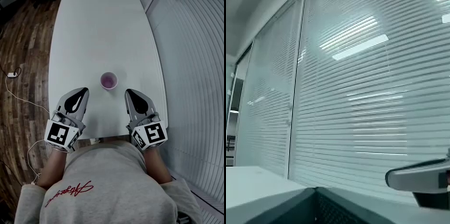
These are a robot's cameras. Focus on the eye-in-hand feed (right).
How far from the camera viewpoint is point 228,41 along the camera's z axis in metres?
2.182

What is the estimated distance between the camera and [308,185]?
26.43 inches

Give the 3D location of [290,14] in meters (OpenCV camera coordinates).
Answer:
(-0.413, -0.922, 1.168)

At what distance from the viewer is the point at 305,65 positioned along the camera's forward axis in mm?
868

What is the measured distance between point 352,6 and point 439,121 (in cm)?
73.2

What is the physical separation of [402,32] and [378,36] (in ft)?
0.349

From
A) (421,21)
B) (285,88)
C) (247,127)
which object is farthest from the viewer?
(247,127)

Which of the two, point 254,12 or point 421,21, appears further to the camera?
point 254,12

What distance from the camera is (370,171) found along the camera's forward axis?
1.732ft

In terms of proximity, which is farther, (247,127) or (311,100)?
(247,127)

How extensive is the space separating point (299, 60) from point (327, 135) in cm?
54.6

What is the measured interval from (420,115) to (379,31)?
0.405 meters

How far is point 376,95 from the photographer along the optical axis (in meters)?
0.578

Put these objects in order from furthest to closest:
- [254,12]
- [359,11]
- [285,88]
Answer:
[254,12] → [285,88] → [359,11]

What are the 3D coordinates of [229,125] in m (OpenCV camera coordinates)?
(-1.855, 0.227, 2.045)

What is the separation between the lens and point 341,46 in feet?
2.394

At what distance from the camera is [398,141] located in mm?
497

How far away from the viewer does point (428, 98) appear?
464 mm

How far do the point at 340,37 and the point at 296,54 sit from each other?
0.354 meters

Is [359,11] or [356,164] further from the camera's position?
[359,11]

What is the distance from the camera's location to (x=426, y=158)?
434 millimetres

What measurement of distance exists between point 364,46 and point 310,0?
78.8cm

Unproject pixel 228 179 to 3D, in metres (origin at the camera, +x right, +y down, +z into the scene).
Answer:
(-0.565, 0.357, 0.576)
